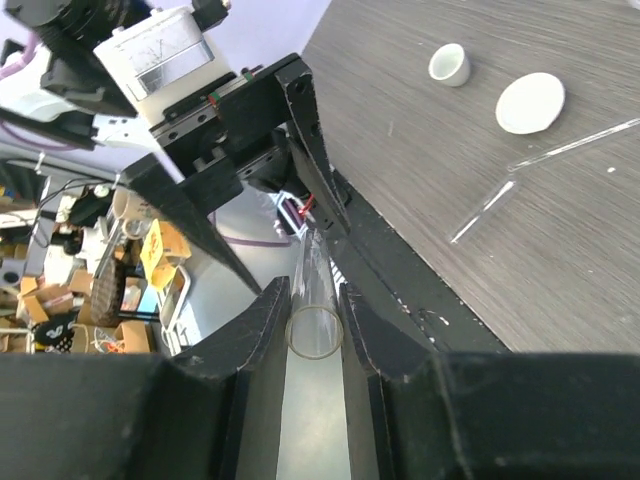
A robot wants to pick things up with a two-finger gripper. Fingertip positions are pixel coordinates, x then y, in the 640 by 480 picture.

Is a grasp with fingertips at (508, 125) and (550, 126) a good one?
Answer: No

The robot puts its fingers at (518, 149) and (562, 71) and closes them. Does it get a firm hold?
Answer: Yes

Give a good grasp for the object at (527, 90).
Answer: [[498, 138], [574, 79]]

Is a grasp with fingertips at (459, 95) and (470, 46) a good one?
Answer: Yes

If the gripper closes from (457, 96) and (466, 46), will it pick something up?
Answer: Yes

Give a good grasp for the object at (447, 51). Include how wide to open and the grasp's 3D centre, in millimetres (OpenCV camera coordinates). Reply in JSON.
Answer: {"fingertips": [[437, 93], [477, 49]], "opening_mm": 66, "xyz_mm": [169, -210, 487]}

